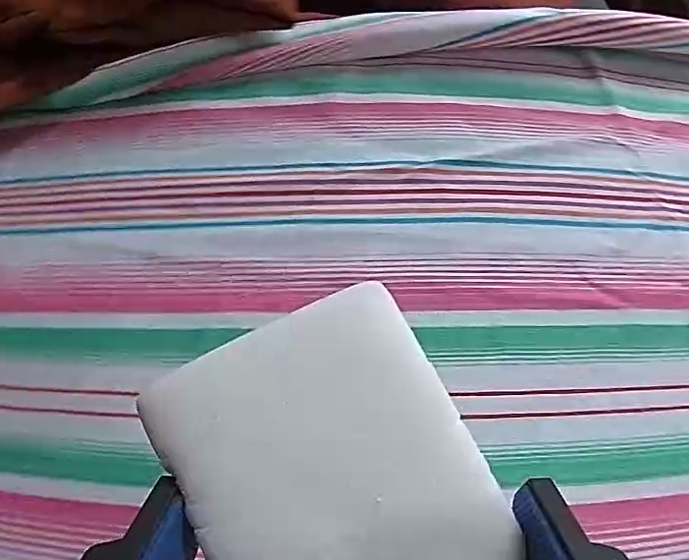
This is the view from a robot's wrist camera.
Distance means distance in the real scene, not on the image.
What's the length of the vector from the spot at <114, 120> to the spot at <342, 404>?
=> About 219 millimetres
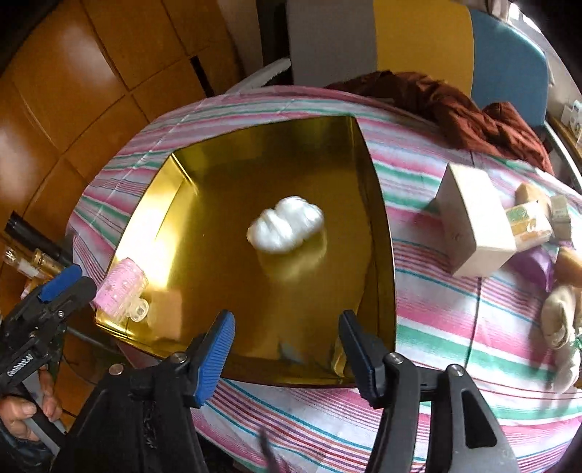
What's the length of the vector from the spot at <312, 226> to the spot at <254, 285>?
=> About 77 millimetres
